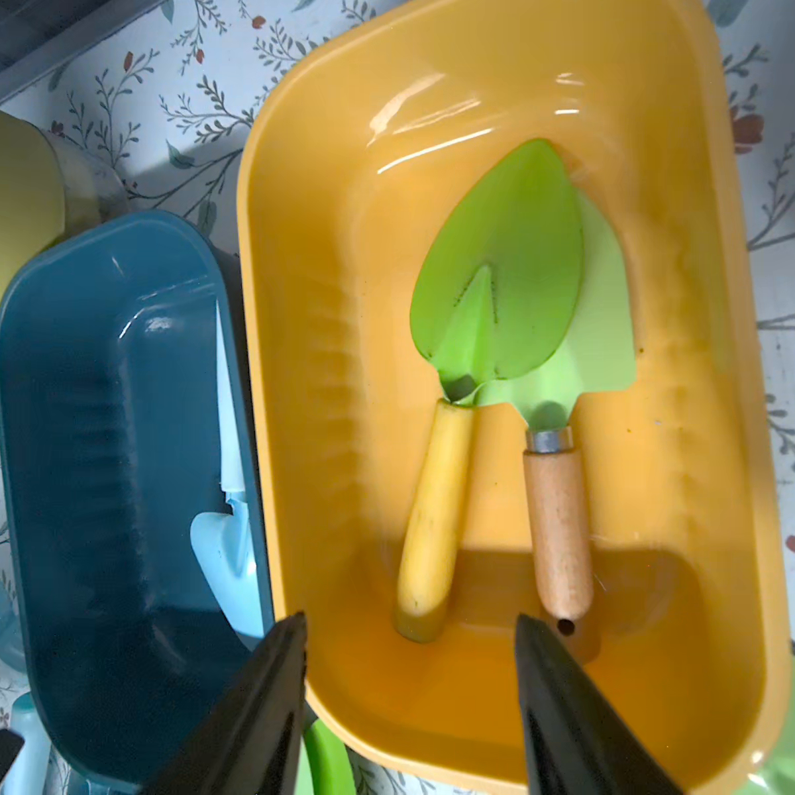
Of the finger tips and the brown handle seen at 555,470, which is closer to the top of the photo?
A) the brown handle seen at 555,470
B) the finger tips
A

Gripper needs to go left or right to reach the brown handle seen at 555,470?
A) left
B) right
B

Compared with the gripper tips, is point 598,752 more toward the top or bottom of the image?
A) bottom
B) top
A

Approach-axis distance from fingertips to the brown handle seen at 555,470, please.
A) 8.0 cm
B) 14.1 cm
A

